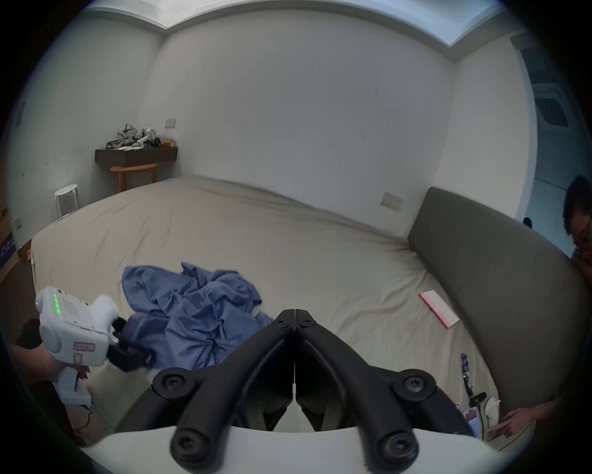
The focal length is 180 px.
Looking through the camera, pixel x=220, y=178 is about 1393 millimeters away.
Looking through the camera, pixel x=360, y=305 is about 505 millimeters away.
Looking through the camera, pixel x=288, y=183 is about 1316 millimeters away.
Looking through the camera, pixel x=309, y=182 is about 1287 millimeters away.
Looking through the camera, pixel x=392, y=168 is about 1122 millimeters away.
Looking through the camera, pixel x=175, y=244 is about 522 millimeters away.
